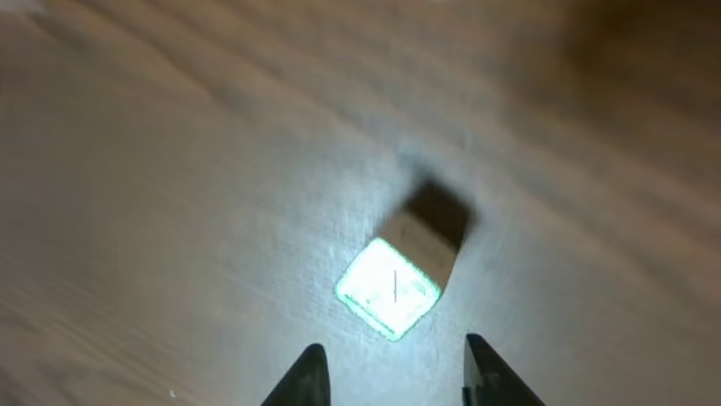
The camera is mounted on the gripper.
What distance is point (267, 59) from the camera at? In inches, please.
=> About 7 in from the camera.
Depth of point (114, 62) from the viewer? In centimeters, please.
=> 20 cm or so.
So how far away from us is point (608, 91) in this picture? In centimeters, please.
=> 14 cm from the camera.
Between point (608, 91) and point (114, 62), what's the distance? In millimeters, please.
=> About 193 mm.
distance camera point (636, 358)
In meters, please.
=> It's 0.16 m away.
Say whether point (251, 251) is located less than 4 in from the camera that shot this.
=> no
